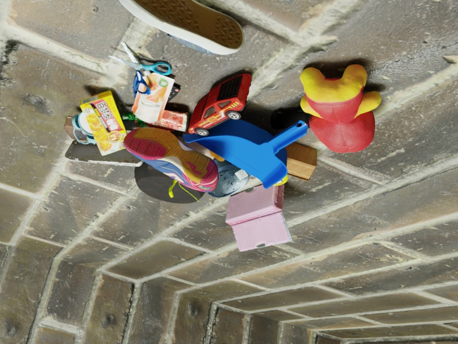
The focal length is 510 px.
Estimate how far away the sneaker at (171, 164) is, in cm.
117.1
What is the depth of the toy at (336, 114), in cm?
97.8
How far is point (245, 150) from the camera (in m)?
1.065
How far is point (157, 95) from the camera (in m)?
1.060
